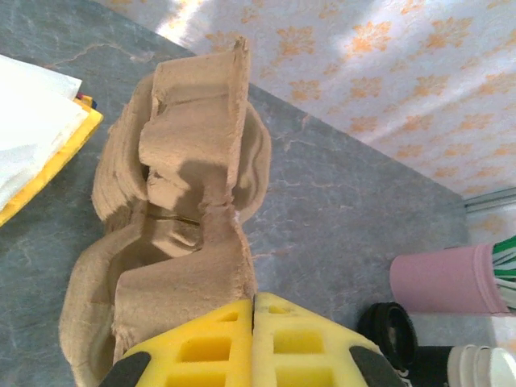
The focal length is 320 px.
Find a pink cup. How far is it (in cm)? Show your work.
Location: (450, 280)
Edges: (393, 291), (493, 278)
Size in the image = √((493 - 393)² + (291 - 278)²) = 101 px
Real size ≈ 15.1 cm
Depth = focal length · real size / size in the image = 320 · 15.1 / 101 = 47.8 cm
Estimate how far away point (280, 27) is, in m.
0.399
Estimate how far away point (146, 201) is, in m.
0.192
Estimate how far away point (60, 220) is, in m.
0.293
